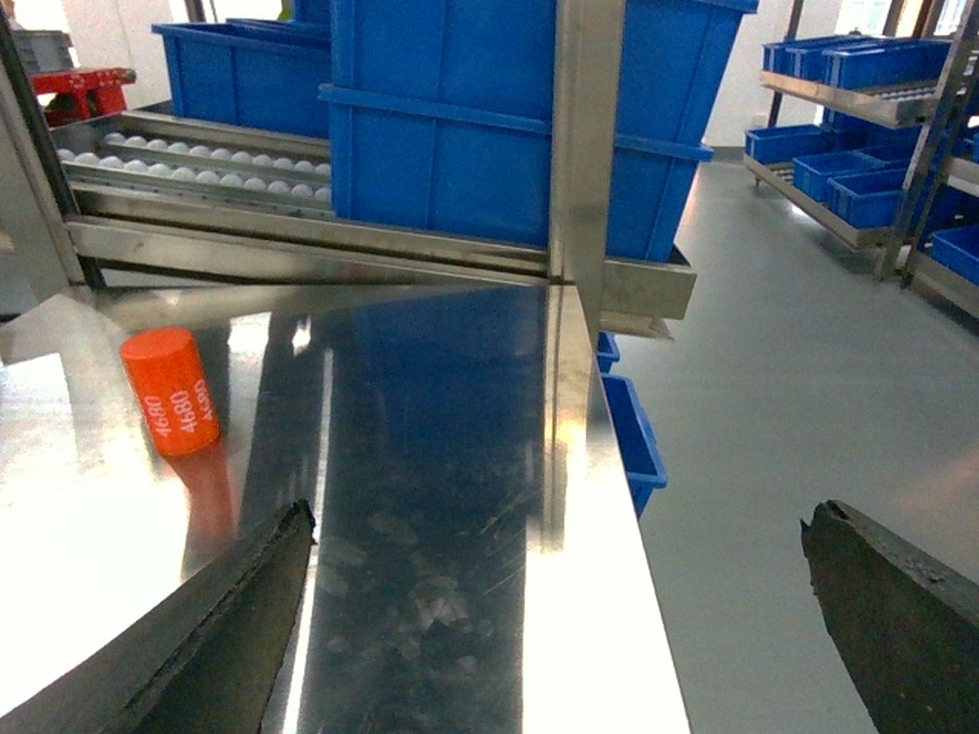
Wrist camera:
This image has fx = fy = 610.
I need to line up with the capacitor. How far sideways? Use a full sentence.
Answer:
Measured sideways from the fingers, the position of the capacitor is 24.3 centimetres to the left.
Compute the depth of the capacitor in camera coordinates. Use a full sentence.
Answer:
Relative to the camera, the capacitor sits at a depth of 42.4 centimetres.
